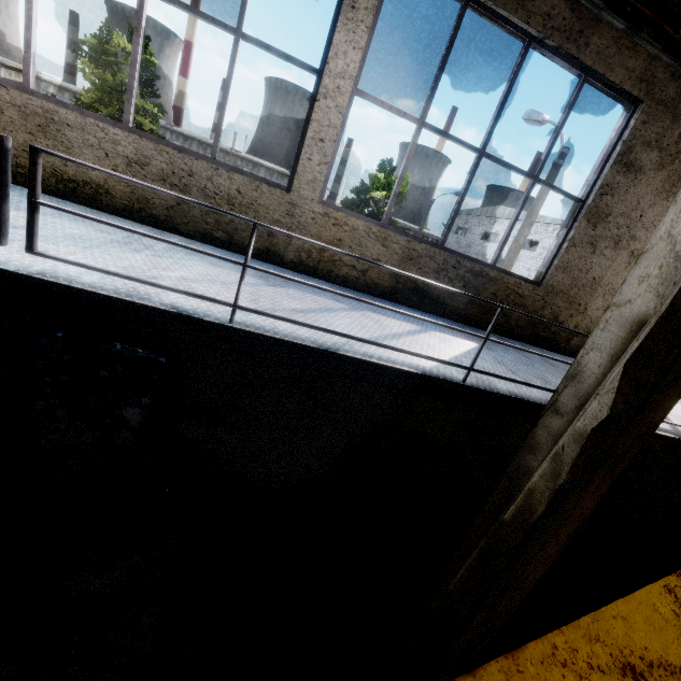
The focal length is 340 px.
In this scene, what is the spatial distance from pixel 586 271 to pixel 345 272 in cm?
388

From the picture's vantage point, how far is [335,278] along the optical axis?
15.7 feet

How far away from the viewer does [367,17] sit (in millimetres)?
3726

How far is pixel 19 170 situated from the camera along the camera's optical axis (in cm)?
372

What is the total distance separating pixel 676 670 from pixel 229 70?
5.56 meters

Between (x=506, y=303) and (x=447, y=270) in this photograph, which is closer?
(x=447, y=270)

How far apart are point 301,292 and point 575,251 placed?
14.3ft

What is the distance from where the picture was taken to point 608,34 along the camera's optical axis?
4.20 meters

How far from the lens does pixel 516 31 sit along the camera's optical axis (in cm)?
408

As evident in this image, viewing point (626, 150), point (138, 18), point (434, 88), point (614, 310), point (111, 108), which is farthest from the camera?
point (111, 108)

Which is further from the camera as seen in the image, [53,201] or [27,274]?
[53,201]

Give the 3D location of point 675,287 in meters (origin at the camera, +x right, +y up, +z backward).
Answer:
(2.12, 0.33, -2.18)

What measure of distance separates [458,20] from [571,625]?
558 centimetres

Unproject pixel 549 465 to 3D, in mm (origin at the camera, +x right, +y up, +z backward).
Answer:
(1628, -973, -2679)

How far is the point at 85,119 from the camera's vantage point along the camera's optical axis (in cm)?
365

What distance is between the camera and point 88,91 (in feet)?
51.2

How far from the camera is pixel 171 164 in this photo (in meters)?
3.93

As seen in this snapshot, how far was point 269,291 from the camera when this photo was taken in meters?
3.32

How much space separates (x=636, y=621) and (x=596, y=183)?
543 centimetres

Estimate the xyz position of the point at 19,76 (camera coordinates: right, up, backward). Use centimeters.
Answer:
(-3500, 2878, -3770)

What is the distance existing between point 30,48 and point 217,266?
2800 millimetres

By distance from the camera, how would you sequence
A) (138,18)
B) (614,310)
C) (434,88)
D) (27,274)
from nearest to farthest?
(27,274) → (614,310) → (138,18) → (434,88)

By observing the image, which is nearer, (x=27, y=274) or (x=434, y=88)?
(x=27, y=274)
